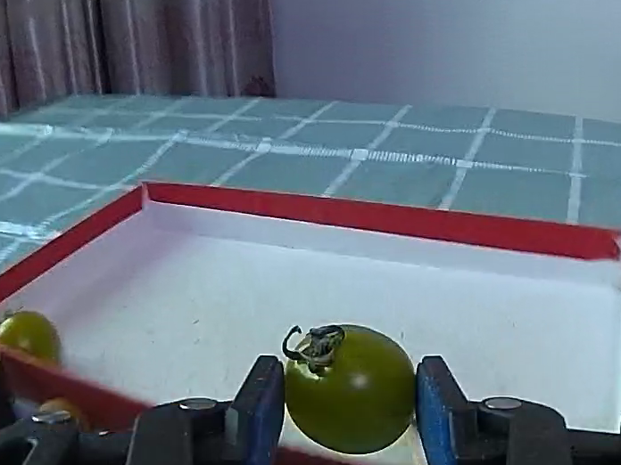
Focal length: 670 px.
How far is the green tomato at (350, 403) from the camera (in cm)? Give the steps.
True size ≈ 2.8 cm
Edges: (345, 323), (354, 454)
Size in the image = sqrt((354 - 345)^2 + (454 - 323)^2) = 131 px
Distance = focal length * true size / size in the image = 670 * 2.8 / 131 = 14.3 cm
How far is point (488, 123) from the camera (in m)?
0.64
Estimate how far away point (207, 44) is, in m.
1.35
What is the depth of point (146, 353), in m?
0.32
